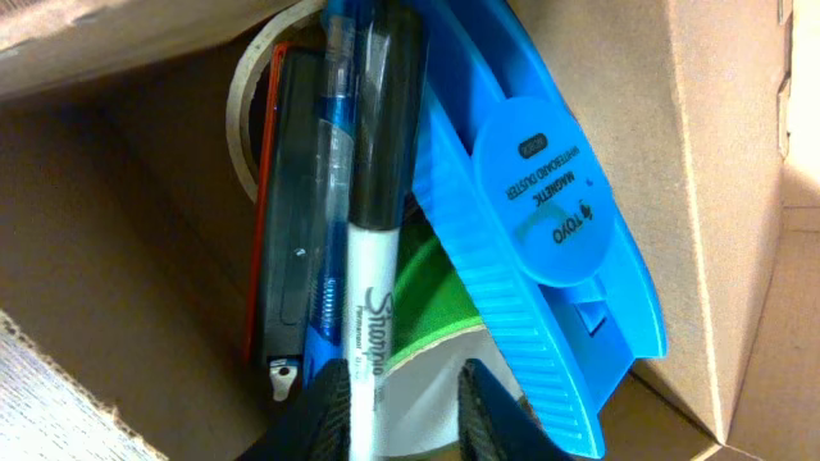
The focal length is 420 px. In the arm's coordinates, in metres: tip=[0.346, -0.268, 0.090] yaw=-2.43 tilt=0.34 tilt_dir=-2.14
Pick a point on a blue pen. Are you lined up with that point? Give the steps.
Blue pen: pixel (323, 334)
Going straight down, the gripper lands at: (388, 341)
Gap right in the picture ≈ -0.015 m
Gap up in the picture ≈ -0.003 m
Picture right, in the arm's axes = (cos(yaw), sin(yaw)) = (cos(-2.43), sin(-2.43)) = (-0.757, -0.653)
Picture up, in the arm's axes = (-sin(yaw), cos(yaw)) = (0.653, -0.757)
Move = gap right · picture right + gap up · picture up = -0.015 · (-0.757, -0.653) + (-0.003) · (0.653, -0.757) = (0.009, 0.012) m
New position = tip + move = (0.346, -0.268) + (0.009, 0.012) = (0.355, -0.256) m
Length of the move = √(0.009² + 0.012²) = 0.015 m
Lined up (within 0.02 m)? 0.015 < 0.02, so yes
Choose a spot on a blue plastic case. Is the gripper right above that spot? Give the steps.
Blue plastic case: pixel (510, 186)
Going straight down, the gripper lands at: (388, 341)
Gap right in the picture ≈ 0.033 m
Gap up in the picture ≈ 0.039 m
Picture right, in the arm's axes = (cos(yaw), sin(yaw)) = (cos(-2.43), sin(-2.43)) = (-0.757, -0.653)
Picture up, in the arm's axes = (-sin(yaw), cos(yaw)) = (0.653, -0.757)
Move = gap right · picture right + gap up · picture up = 0.033 · (-0.757, -0.653) + 0.039 · (0.653, -0.757) = (0.000, -0.051) m
New position = tip + move = (0.346, -0.268) + (0.000, -0.051) = (0.346, -0.319) m
Length of the move = √(0.000² + (-0.051)²) = 0.051 m
Lined up (within 0.02 m)? 0.051 ≥ 0.02, so no
